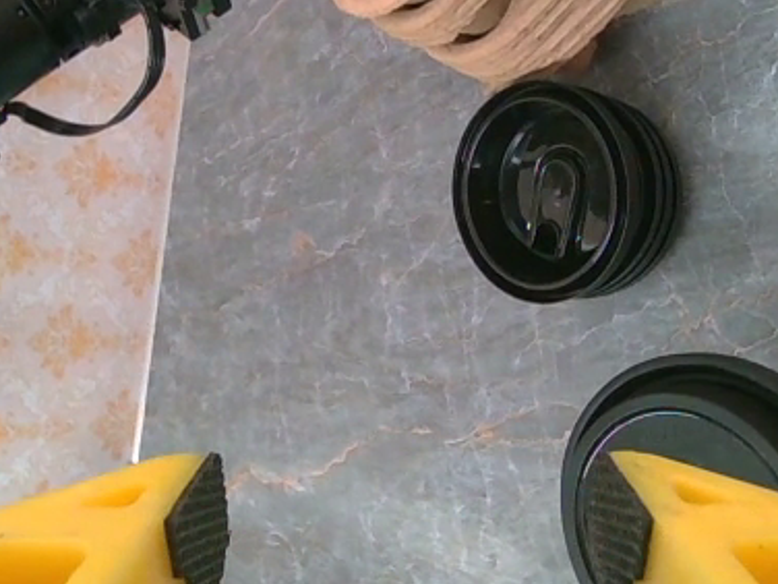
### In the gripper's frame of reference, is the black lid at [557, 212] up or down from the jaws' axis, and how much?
8.6 cm down.

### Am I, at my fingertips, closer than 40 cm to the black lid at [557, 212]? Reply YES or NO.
YES.

